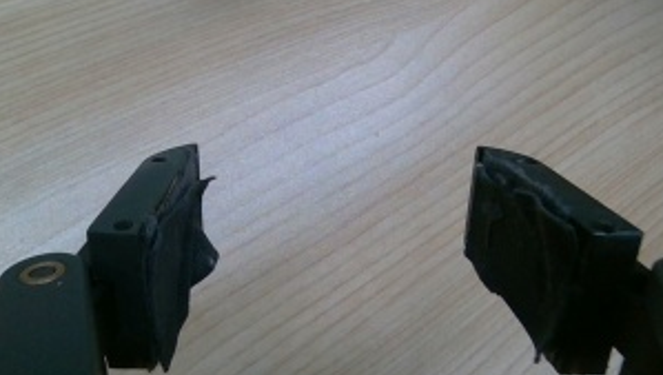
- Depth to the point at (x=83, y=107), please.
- I'd say 15.0 cm.
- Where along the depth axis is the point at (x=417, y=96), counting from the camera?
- 18.8 cm or so.
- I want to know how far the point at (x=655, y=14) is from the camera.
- Estimated at 23.9 cm.
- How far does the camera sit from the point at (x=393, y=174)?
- About 17.5 cm from the camera.
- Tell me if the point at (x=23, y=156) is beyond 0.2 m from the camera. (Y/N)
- N
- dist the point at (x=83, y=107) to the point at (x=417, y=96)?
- Close to 12.1 cm.
